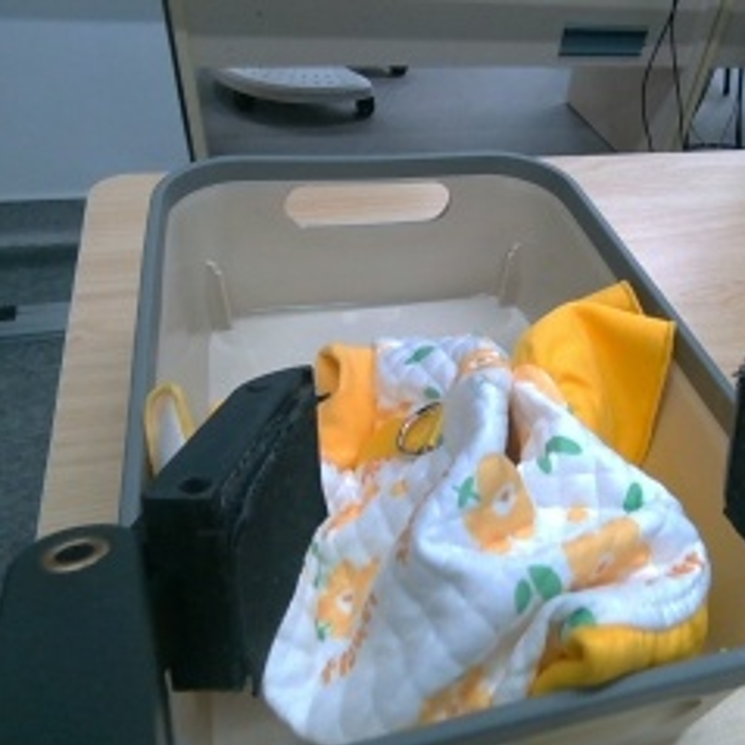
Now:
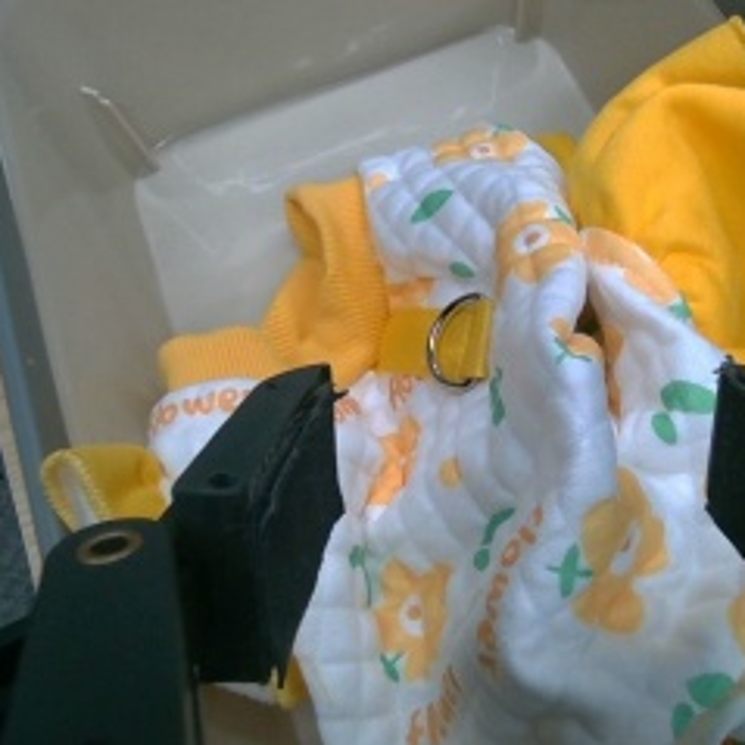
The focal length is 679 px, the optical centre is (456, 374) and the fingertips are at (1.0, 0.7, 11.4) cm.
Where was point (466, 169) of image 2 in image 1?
[447, 338]
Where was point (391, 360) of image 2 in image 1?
[368, 455]
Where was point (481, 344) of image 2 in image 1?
[436, 429]
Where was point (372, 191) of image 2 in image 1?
[382, 351]
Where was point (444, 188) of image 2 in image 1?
[431, 345]
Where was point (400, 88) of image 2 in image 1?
[414, 316]
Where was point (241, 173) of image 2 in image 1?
[289, 342]
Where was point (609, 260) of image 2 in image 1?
[526, 379]
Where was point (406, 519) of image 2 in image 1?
[359, 526]
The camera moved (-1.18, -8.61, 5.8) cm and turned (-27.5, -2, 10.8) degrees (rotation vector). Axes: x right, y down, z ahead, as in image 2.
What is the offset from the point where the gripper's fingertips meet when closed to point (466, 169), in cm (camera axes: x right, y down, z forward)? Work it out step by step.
In image 1: (447, 338)
Lens distortion: small
Without the rotation = (447, 338) rotated by (27.5, 2, -10.8) degrees = (429, -24)
Disparity in y = -24 - 169 = -193 px
Pixels from centre = -24 - 374 = -398 px
Depth = (focal length · move down - pixels from centre · move ahead) / disparity = (679 · (-8.61) - (-398) · 5.8) / (-193) = (-5846.19 - (-2308.4)) / (-193) = -3537.79 / (-193) = 18.3 cm
Right of the camera = (x - centre x) · depth / focal length = (466 - 456) · 18.3 / 679 = 0.3 cm
Down from the camera = (y - centre y) · depth / focal length = (169 - 374) · 18.3 / 679 = -5.5 cm
From the fingertips = (right, down, depth) - fingertips = (0.3, -5.5, 18.3) - (1.0, 0.7, 11.4) = (-0.7, -6.2, 6.9) cm
Between the fingers? no
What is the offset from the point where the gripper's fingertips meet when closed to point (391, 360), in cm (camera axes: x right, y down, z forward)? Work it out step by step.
In image 1: (368, 455)
Lens distortion: small
Without the rotation = (368, 455) rotated by (27.5, 2, -10.8) degrees = (373, 134)
Disparity in y = 134 - 360 = -226 px
Pixels from centre = 134 - 374 = -240 px
Depth = (focal length · move down - pixels from centre · move ahead) / disparity = (679 · (-8.61) - (-240) · 5.8) / (-226) = (-5846.19 - (-1392)) / (-226) = -4454.19 / (-226) = 19.7 cm
Right of the camera = (x - centre x) · depth / focal length = (391 - 456) · 19.7 / 679 = -1.9 cm
Down from the camera = (y - centre y) · depth / focal length = (360 - 374) · 19.7 / 679 = -0.4 cm
From the fingertips = (right, down, depth) - fingertips = (-1.9, -0.4, 19.7) - (1.0, 0.7, 11.4) = (-2.9, -1.1, 8.3) cm
Between the fingers? no
